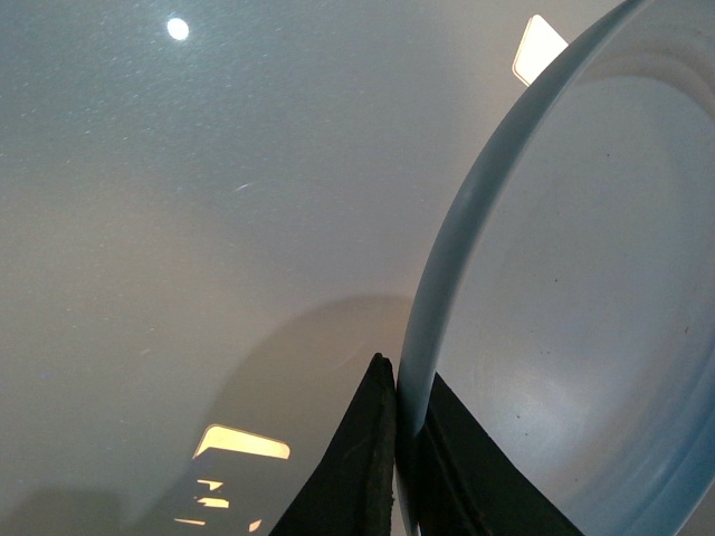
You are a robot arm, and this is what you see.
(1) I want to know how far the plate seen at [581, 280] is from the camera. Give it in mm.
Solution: 139 millimeters.
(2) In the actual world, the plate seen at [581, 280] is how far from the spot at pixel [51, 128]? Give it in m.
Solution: 0.230 meters.
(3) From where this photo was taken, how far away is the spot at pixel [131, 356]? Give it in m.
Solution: 0.216 meters.
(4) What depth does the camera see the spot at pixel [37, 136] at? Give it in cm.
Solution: 20.0 centimeters.
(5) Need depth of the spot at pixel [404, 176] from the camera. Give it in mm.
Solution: 291 millimeters.
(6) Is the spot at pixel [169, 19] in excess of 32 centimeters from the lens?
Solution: No.
